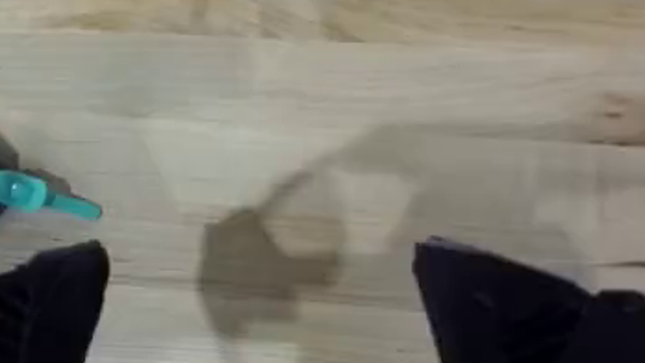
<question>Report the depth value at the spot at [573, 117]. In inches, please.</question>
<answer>Approximately 13.9 inches.</answer>
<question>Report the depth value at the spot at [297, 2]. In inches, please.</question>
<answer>Approximately 14.1 inches.</answer>
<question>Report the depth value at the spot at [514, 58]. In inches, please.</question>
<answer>Approximately 14.0 inches.</answer>
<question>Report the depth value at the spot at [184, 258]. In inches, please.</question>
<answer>Approximately 13.9 inches.</answer>
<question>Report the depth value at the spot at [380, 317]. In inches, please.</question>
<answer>Approximately 13.8 inches.</answer>
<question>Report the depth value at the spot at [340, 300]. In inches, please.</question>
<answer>Approximately 13.9 inches.</answer>
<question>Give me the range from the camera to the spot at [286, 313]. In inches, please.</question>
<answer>13.9 inches.</answer>
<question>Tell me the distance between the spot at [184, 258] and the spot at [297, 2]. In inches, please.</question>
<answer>About 5.8 inches.</answer>
